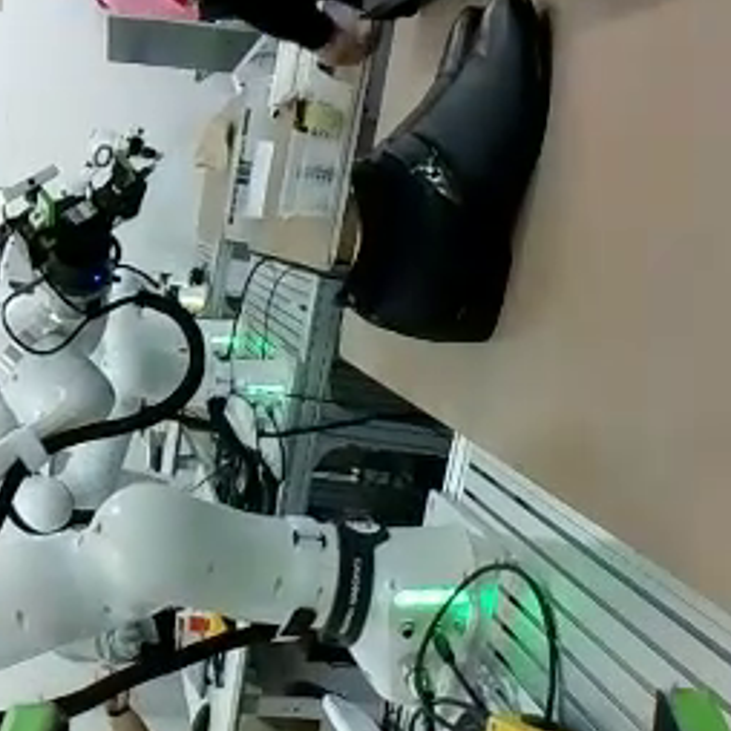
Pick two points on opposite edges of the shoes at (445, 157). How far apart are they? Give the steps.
Physical size ≈ 11.2 cm
Edges: (381, 141), (530, 178)
Apparent size = sqrt((530 - 381)^2 + (178 - 141)^2) = 154 px
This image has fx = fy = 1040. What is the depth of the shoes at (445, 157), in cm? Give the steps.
Depth = focal length * physical size / apparent size = 1040 * 11.2 / 154 = 75.6 cm
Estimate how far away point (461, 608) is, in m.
1.02
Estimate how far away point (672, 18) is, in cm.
53.9
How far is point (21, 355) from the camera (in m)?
1.16
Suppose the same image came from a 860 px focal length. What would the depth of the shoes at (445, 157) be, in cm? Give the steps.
Depth = focal length * physical size / apparent size = 860 * 11.2 / 154 = 62.5 cm
